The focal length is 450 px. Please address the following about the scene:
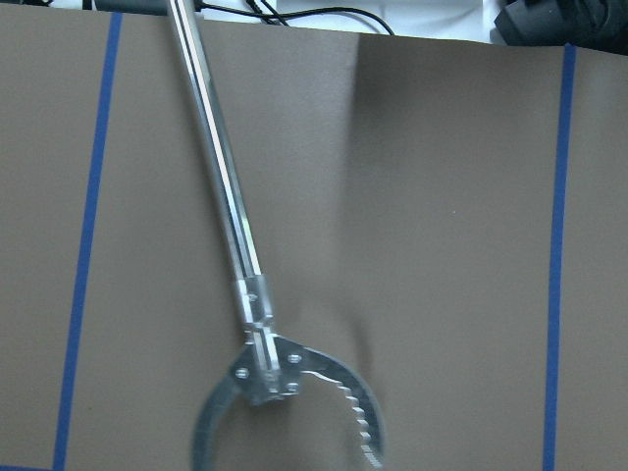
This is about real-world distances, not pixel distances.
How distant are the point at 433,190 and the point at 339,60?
142 millimetres

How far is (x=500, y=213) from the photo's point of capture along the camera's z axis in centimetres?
38.9

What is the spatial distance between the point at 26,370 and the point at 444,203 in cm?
37.9

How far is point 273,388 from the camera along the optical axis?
324 mm

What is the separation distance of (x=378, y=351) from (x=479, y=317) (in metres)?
0.09

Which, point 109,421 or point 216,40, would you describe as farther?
point 216,40

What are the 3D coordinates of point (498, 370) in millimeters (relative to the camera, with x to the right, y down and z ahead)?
(154, 114, 378)

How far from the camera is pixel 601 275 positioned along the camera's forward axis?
0.38 m

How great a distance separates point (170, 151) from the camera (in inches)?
15.45

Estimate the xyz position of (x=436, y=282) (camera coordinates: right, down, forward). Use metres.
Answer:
(0.103, 0.041, 0.384)

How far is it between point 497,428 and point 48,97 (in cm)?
47.7

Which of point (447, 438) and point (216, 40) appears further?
point (216, 40)

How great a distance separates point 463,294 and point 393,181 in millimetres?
113

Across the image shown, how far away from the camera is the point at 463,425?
14.72 inches

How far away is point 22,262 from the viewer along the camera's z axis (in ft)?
1.26

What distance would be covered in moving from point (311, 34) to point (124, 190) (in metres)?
0.21

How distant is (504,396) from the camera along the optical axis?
1.233 feet

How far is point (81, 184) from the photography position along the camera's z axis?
39.0cm

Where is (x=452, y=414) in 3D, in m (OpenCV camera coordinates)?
(0.115, 0.150, 0.375)

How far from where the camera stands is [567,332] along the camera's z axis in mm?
380
